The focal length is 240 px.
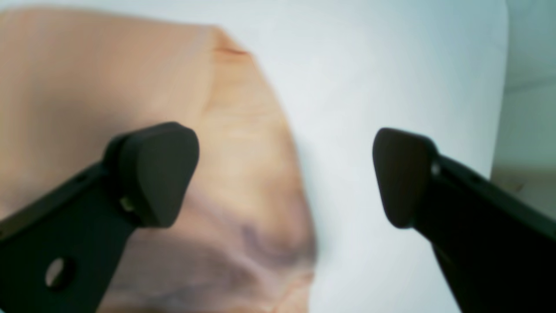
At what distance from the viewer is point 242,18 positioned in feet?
0.658

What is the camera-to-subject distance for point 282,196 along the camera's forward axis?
0.683 feet

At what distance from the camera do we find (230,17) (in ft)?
0.642

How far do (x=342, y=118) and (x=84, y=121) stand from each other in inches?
8.31

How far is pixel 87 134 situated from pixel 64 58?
0.049 m

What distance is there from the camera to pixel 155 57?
169 mm

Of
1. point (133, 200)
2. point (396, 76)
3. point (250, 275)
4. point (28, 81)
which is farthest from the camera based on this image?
point (396, 76)

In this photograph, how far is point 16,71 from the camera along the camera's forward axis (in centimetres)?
14.0

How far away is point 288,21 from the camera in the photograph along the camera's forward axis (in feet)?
0.719

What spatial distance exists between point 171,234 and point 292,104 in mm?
146

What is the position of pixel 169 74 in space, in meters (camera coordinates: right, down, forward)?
(-0.079, -0.059, 0.173)

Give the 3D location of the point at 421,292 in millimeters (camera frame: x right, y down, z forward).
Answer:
(168, 158, 276)

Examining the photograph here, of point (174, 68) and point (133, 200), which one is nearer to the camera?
point (133, 200)

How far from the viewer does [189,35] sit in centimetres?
17.8

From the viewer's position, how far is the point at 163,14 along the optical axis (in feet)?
0.572

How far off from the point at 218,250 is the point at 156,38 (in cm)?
16.4

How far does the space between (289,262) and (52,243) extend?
7.39 inches

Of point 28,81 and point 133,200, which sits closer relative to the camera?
point 133,200

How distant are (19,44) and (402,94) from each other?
1.093 ft

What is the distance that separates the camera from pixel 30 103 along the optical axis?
0.470 feet

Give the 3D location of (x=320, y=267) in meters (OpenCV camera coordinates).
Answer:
(0.039, 0.104, 0.224)

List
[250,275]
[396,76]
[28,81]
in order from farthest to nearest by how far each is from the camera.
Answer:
[396,76]
[250,275]
[28,81]

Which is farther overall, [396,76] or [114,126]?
[396,76]
